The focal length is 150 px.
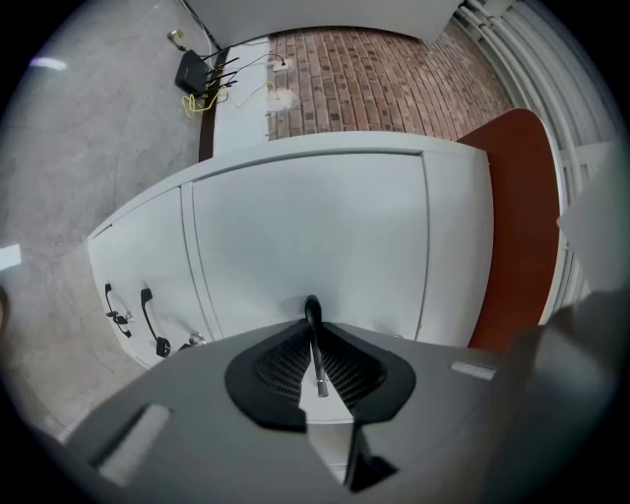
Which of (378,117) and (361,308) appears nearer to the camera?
(361,308)

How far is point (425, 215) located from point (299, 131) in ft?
2.393

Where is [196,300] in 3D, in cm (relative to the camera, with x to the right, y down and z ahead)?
(-10.9, 4.6, 11.2)

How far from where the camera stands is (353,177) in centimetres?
8.7

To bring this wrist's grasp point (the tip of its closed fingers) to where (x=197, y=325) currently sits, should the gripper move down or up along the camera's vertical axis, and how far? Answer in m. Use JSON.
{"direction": "down", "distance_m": 0.022}

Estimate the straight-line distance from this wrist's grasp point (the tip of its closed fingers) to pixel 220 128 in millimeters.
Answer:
931

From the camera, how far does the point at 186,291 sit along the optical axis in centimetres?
11.2

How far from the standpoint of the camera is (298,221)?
9.3 cm

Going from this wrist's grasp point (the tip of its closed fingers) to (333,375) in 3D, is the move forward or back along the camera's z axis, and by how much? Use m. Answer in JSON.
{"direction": "back", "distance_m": 0.021}

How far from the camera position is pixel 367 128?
0.550 meters

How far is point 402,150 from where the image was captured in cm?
8.6

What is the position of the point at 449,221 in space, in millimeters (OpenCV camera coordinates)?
(97, -21, 86)

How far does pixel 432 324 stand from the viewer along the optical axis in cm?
9.9

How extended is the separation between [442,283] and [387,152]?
0.362 ft

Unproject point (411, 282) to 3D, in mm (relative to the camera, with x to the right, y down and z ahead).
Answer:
(70, 23, 96)

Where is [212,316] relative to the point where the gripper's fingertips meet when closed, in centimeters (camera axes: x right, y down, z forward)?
(-10.1, 0.6, 0.3)

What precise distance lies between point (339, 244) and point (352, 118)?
2.552 ft

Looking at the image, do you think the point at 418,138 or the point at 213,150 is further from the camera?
the point at 213,150

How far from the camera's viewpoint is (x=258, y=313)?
4.22 inches

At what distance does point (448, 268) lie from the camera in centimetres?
9.1

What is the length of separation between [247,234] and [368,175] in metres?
0.089

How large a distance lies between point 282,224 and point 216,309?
3.76 inches

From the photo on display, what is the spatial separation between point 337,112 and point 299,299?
0.822 m

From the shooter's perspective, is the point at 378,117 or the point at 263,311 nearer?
the point at 263,311

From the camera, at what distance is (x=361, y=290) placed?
0.324ft
